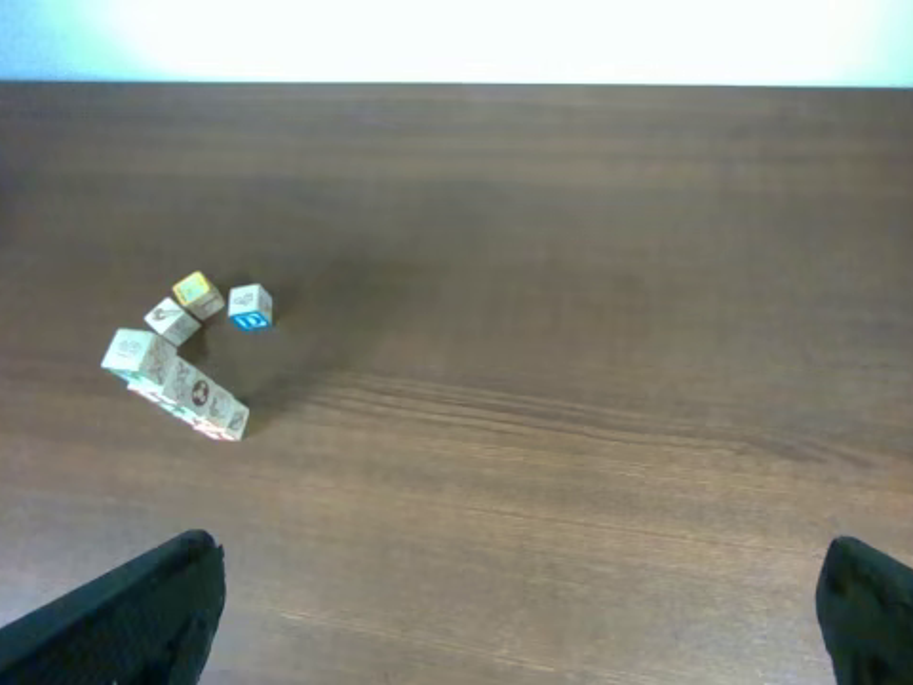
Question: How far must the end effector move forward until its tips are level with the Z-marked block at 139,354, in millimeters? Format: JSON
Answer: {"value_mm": 310}

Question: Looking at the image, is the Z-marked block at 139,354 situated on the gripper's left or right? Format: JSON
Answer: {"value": "left"}

